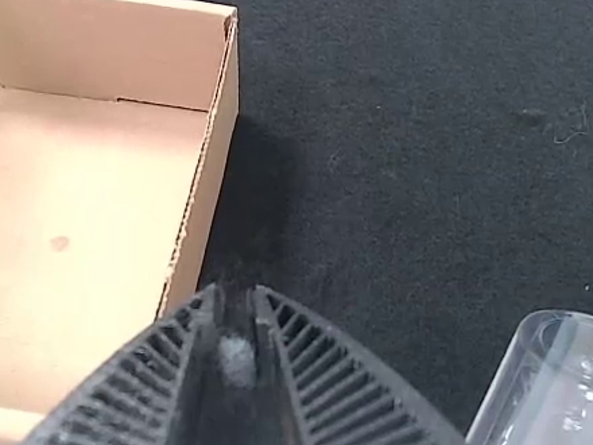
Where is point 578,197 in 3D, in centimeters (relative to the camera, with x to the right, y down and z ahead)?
(11.1, -1.0, 24.2)

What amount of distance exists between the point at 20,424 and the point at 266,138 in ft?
0.469

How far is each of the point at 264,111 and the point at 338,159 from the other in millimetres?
40

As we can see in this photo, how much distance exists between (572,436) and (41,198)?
193mm

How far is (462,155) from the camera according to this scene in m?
0.251

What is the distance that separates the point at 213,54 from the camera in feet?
0.732

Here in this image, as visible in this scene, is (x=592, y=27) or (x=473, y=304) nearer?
(x=473, y=304)

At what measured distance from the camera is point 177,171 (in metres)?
0.238

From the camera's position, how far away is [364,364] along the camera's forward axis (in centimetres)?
10.6

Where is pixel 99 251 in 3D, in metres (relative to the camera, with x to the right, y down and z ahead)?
(-0.071, 0.010, 0.218)

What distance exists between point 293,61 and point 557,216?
0.130m

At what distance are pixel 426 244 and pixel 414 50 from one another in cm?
10.4

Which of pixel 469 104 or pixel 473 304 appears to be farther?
pixel 469 104

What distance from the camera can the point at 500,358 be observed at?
20.6 cm

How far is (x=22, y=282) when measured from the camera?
21.1 cm

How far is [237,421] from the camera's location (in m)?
0.189

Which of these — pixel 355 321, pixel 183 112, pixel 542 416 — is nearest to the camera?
pixel 542 416

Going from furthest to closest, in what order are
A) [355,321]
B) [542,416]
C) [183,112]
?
[183,112]
[355,321]
[542,416]

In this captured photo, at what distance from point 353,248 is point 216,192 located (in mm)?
55

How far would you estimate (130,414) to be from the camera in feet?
0.313

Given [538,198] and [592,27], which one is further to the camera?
[592,27]

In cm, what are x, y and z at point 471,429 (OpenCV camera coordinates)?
(5.2, 6.1, 18.2)

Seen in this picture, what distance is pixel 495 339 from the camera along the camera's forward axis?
0.687 feet
